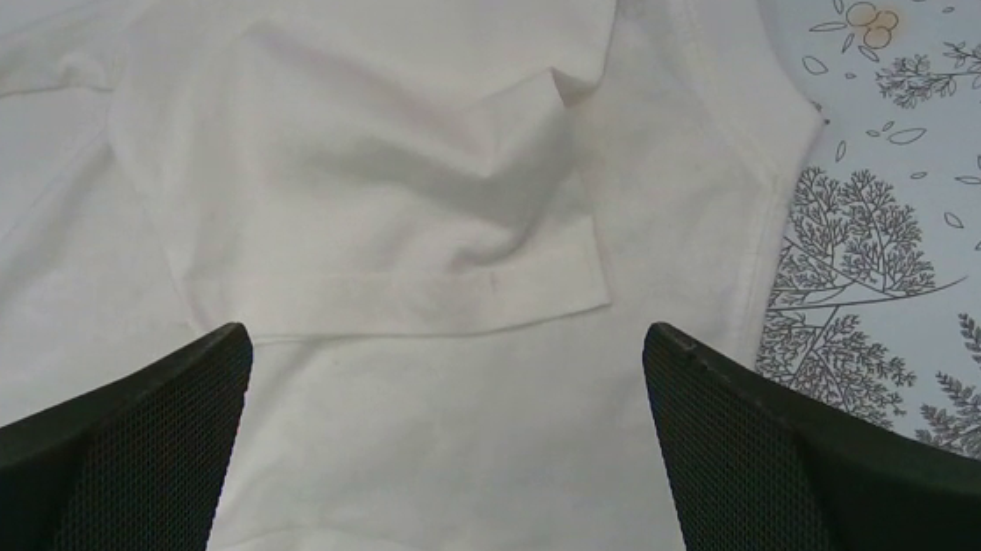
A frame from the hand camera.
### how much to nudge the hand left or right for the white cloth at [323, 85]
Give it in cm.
5.4cm left

